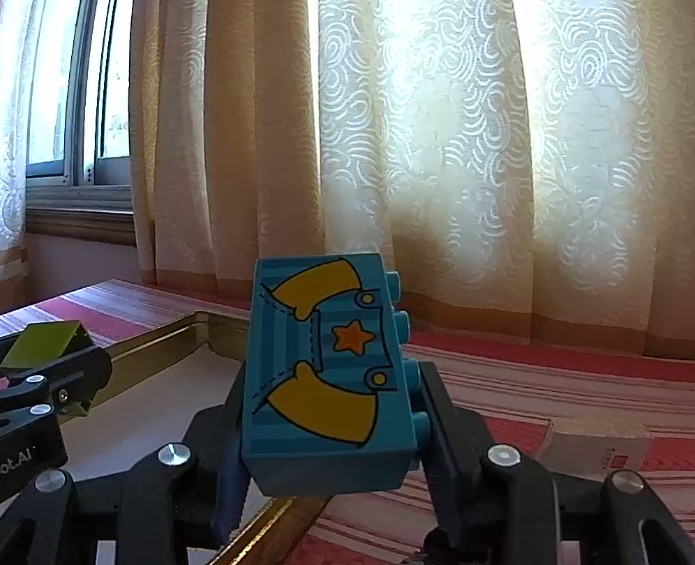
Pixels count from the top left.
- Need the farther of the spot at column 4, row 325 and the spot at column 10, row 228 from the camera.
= spot at column 10, row 228
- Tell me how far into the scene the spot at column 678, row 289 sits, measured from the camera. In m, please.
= 0.401
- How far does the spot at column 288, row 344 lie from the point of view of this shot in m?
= 0.106
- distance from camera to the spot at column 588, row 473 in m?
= 0.234
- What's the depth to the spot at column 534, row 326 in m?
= 0.480
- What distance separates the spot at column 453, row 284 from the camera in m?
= 0.494
